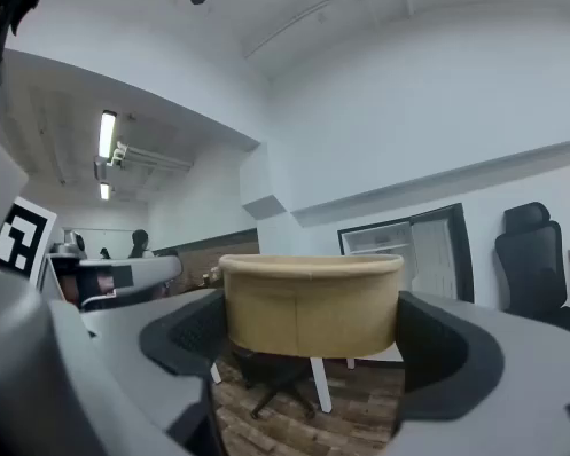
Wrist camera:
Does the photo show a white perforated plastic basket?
no
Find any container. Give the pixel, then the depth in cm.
(309, 303), 6.5 centimeters
